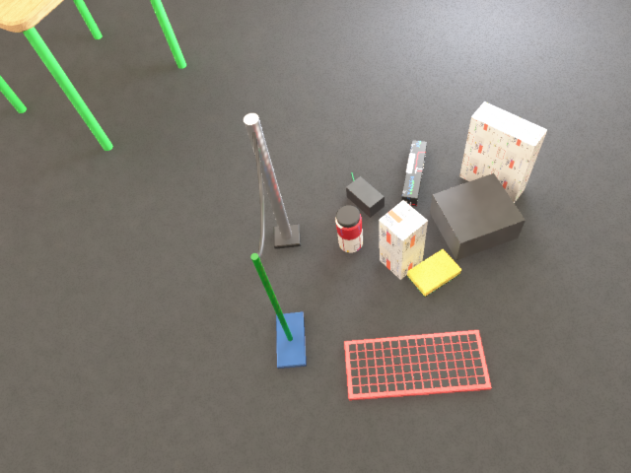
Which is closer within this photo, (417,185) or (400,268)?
(400,268)

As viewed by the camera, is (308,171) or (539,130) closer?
(539,130)

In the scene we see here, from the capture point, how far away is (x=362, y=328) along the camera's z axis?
1237mm

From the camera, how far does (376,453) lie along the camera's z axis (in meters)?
1.10

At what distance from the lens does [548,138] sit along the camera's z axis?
1.46 meters

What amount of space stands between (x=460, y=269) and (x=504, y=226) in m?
0.14

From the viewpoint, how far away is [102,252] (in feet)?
4.67

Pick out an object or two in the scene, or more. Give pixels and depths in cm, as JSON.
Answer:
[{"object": "box", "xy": [401, 238], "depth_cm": 113.1}, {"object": "jar", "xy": [349, 229], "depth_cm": 124.2}, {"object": "sponge", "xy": [434, 273], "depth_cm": 126.1}]

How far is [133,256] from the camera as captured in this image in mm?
1407

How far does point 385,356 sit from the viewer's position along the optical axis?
118.1 centimetres

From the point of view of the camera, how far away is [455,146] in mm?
1475

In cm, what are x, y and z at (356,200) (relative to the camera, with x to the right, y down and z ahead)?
(10.6, -9.3, 138.8)

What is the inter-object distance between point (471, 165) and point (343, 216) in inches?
14.72

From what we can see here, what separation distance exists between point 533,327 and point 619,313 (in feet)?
0.63

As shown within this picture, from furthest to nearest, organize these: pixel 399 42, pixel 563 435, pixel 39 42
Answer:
pixel 399 42 → pixel 39 42 → pixel 563 435

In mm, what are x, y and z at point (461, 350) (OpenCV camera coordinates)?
(321, 249, 1172)

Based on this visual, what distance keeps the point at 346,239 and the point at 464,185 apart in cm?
31.9

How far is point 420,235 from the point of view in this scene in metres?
1.18
